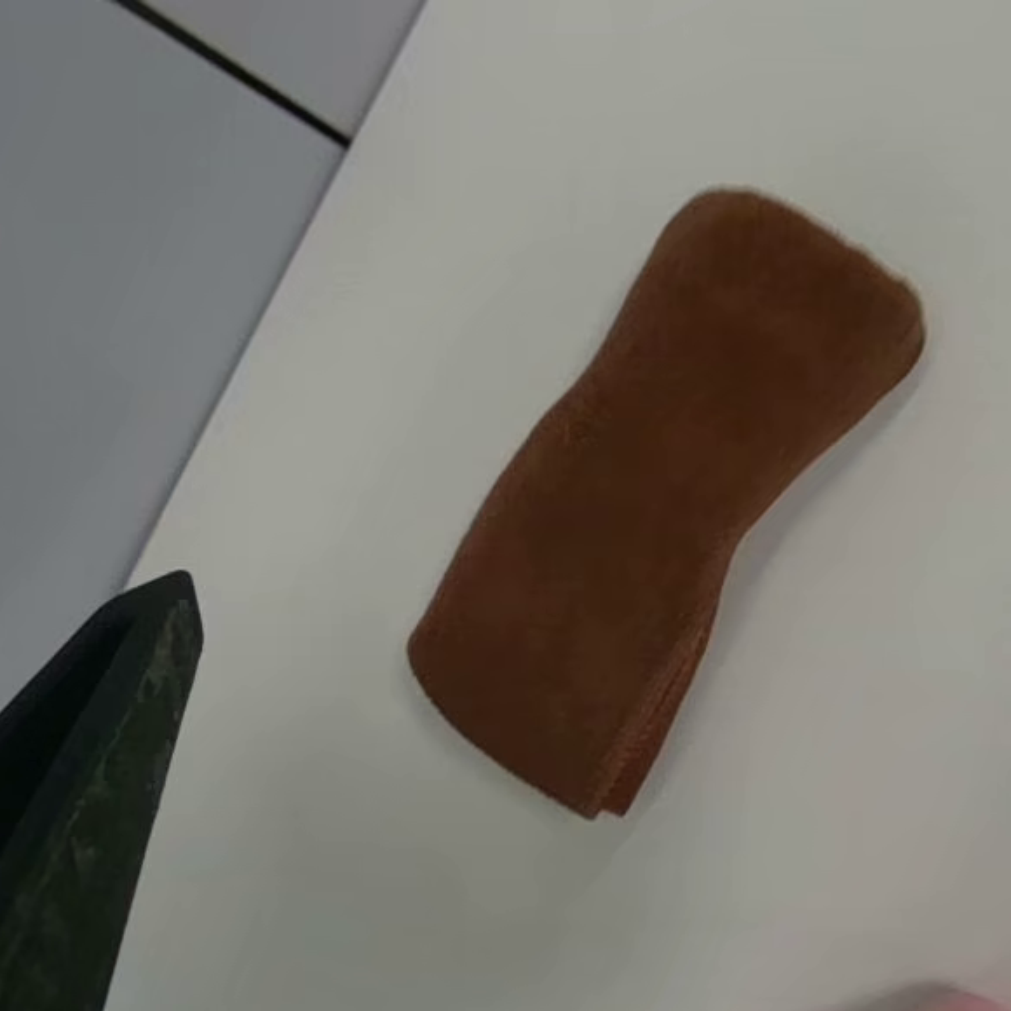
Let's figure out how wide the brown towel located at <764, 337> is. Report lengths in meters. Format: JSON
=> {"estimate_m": 0.060}
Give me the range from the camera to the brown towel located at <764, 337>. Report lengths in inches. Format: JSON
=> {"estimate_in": 10.6}
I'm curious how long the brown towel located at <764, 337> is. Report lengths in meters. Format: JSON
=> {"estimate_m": 0.157}
